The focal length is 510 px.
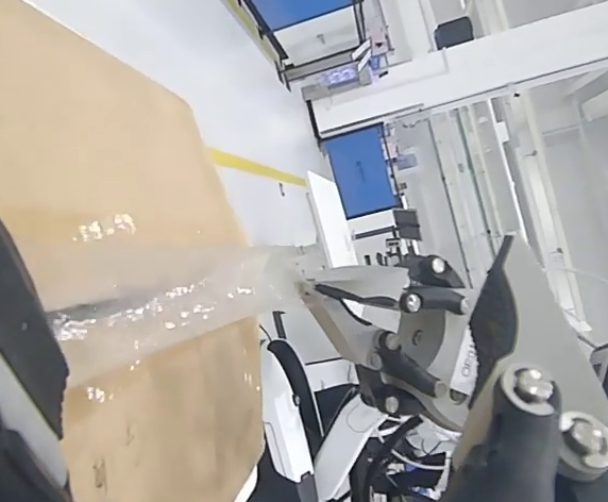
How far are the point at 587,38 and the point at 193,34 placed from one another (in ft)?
13.762

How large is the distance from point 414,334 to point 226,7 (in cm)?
425.3

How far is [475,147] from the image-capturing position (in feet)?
22.880

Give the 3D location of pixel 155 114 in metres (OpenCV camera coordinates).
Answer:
(-0.083, -0.077, 0.274)

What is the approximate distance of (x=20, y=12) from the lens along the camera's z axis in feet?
0.552

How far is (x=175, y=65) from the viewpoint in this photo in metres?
2.705

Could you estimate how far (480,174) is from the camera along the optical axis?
702.7cm

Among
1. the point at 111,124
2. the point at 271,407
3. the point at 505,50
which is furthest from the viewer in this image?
the point at 505,50

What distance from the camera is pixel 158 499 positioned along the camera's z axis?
0.641 ft

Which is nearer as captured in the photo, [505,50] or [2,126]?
[2,126]

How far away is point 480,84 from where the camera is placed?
18.765ft

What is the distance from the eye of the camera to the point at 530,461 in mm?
77

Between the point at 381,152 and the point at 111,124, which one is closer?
the point at 111,124

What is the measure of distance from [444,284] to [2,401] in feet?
0.757

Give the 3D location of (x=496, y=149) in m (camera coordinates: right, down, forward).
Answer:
(2.571, -1.367, 7.006)

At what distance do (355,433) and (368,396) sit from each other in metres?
1.839

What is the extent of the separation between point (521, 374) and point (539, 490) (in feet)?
0.063

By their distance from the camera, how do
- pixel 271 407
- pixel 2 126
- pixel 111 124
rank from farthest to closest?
pixel 271 407 > pixel 111 124 > pixel 2 126

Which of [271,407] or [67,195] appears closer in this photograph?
[67,195]

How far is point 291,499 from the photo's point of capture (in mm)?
1938

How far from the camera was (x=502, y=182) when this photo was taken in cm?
703.4

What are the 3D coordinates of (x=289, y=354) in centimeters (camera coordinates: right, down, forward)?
(-6.5, 46.9, 234.7)
